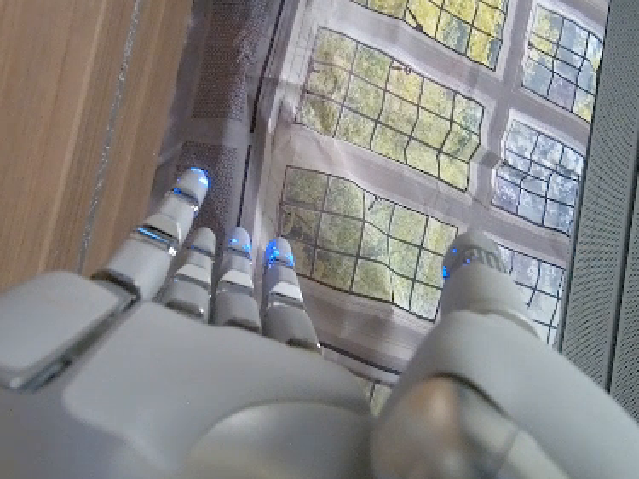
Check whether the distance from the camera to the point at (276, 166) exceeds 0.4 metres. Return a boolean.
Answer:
True
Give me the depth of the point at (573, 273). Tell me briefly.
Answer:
The depth of the point at (573, 273) is 1.605 metres.
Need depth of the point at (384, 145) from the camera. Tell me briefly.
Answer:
Looking through the camera, the point at (384, 145) is about 0.666 metres away.
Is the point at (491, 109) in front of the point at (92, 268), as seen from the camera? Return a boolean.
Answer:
False
